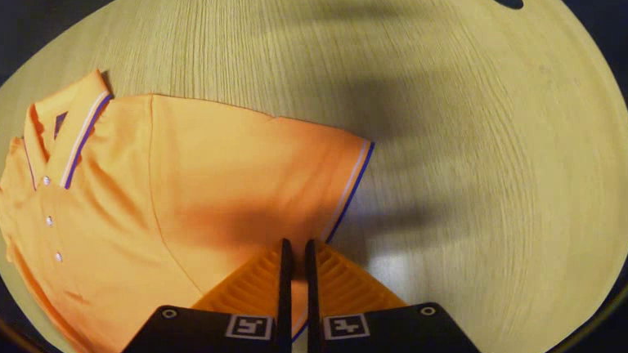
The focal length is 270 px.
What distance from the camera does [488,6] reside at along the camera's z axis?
145mm

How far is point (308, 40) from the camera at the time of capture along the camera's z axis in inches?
6.07

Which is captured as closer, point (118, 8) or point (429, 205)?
point (429, 205)

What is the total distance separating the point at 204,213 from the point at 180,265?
4.8cm

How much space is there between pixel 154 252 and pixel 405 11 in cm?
27.1

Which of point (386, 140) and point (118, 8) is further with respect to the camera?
point (118, 8)

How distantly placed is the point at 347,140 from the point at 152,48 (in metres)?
0.180

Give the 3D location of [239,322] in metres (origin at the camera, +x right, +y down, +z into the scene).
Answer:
(-0.023, 0.057, 0.073)

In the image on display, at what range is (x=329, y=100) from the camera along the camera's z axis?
0.152m

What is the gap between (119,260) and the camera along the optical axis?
15.1cm

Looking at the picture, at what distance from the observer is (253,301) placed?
0.313 feet

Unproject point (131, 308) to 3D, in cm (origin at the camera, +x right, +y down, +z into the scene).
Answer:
(-13.9, 12.9, 14.6)

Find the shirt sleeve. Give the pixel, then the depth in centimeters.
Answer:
(292,178), 15.5 centimeters

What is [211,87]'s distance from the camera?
6.18 inches

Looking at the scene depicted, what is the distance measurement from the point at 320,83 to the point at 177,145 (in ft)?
0.345

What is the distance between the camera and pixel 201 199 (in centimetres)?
15.7

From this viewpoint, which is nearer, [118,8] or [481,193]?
[481,193]

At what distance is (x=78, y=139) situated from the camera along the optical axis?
0.152 meters
